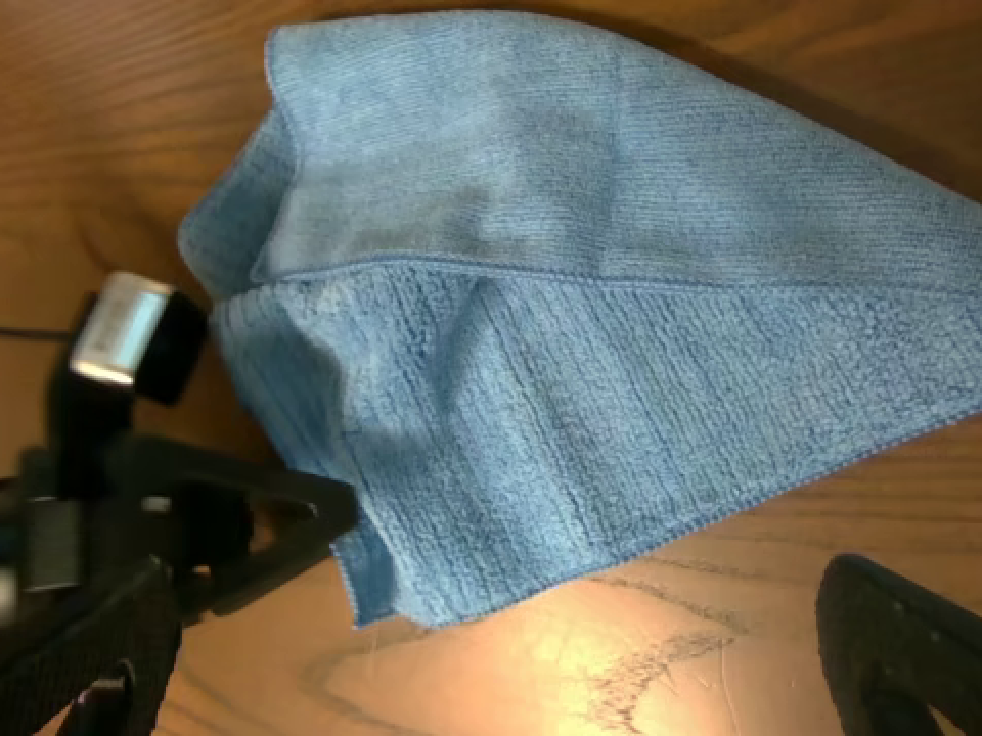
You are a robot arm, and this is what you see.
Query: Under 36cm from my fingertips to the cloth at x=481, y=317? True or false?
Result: True.
